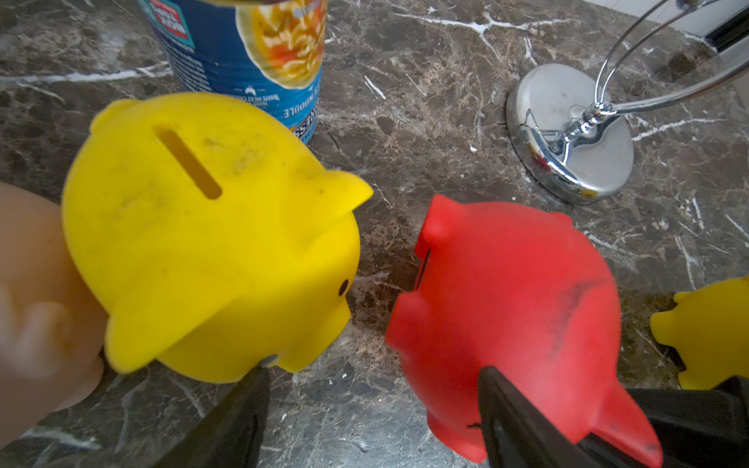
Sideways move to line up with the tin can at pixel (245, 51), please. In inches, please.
2.0 inches to the left
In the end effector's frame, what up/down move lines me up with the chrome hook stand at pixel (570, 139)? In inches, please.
2.0 inches up
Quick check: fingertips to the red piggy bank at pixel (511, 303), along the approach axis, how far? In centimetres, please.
roughly 1.8 centimetres
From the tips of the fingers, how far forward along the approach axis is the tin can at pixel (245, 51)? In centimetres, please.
roughly 6.7 centimetres
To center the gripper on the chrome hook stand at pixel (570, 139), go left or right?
right
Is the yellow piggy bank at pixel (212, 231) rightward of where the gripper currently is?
no
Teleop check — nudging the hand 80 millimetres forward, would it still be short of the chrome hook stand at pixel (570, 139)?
yes
